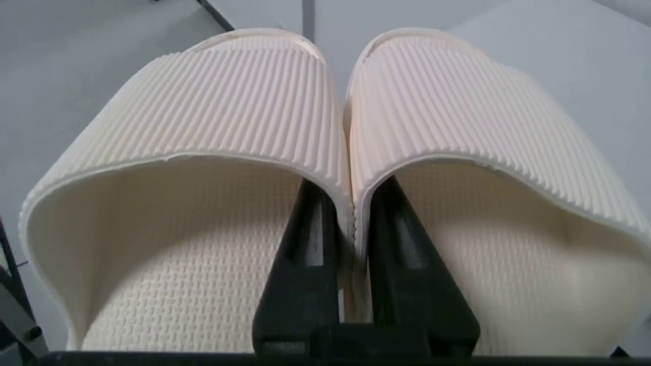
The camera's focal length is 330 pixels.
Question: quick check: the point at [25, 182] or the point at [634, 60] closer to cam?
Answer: the point at [634, 60]

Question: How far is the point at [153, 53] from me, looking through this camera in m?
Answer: 1.65 m

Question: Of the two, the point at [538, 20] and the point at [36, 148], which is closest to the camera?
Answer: the point at [538, 20]

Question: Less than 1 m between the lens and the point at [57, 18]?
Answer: no

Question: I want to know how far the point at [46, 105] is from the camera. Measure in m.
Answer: 1.52 m

